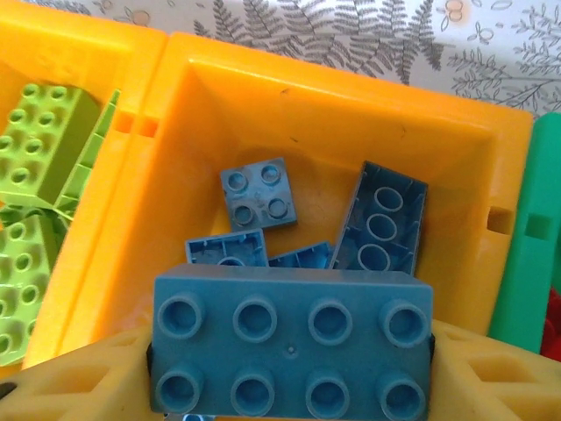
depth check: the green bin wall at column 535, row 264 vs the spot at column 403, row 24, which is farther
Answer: I think the spot at column 403, row 24.
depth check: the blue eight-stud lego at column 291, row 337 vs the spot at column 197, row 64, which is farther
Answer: I think the spot at column 197, row 64.
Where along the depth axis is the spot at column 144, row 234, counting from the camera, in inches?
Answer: Approximately 4.6 in.
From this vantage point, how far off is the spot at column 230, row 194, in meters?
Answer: 0.163 m, roughly.
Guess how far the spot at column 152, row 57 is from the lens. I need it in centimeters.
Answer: Somewhere near 11.5 cm.
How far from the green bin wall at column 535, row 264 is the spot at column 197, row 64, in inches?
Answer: About 4.7 in apart.
